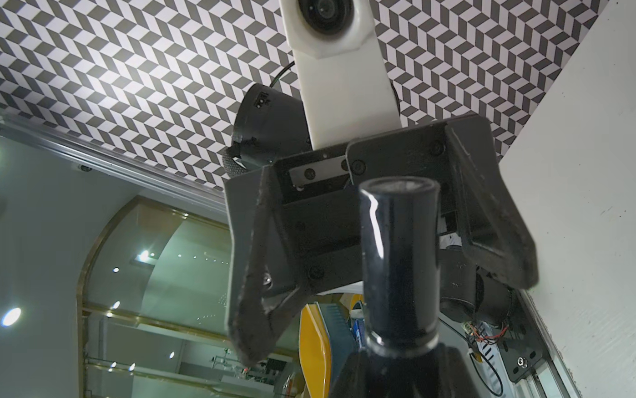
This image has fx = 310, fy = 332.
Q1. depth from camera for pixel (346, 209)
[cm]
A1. Approximately 15.6 centimetres.

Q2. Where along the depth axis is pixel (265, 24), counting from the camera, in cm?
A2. Roughly 54.0 centimetres from the viewpoint.

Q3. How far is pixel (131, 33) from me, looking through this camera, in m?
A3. Estimated at 0.583 metres.

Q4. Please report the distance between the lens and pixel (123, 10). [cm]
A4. Roughly 56.3 centimetres.

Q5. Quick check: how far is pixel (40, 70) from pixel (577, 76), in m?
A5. The distance is about 0.914 metres.

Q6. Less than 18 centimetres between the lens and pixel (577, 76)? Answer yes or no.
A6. no

